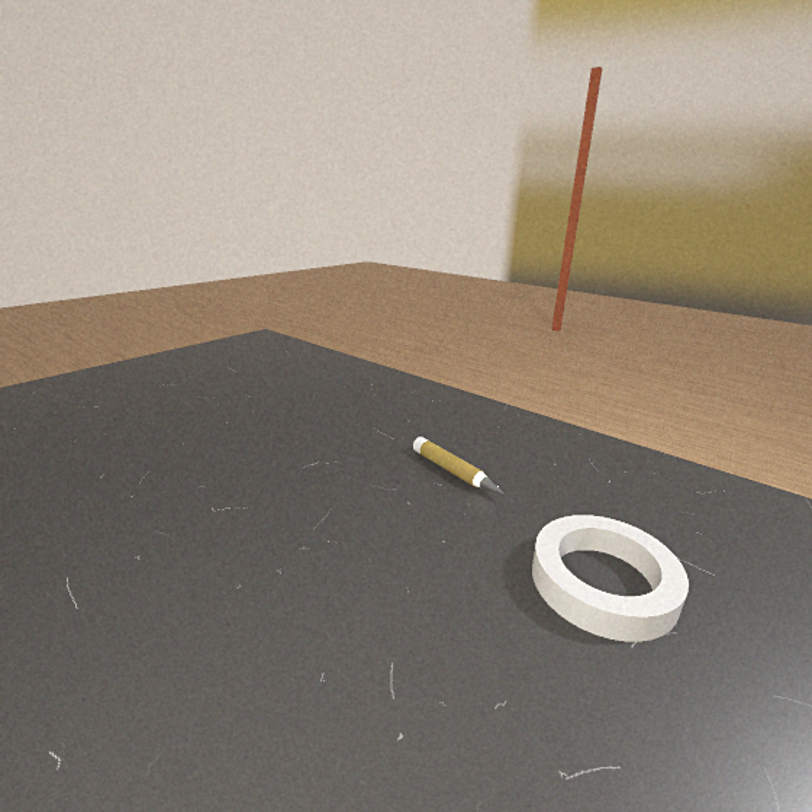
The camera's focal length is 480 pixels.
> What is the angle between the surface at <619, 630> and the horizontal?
90 deg.
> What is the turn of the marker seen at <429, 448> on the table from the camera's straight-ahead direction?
40 deg.
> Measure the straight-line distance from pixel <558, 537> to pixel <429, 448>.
18.7 cm.
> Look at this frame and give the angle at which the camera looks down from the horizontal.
24 deg.
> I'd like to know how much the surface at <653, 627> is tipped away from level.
90 deg.
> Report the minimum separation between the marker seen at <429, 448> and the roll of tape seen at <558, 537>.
6.7 cm.
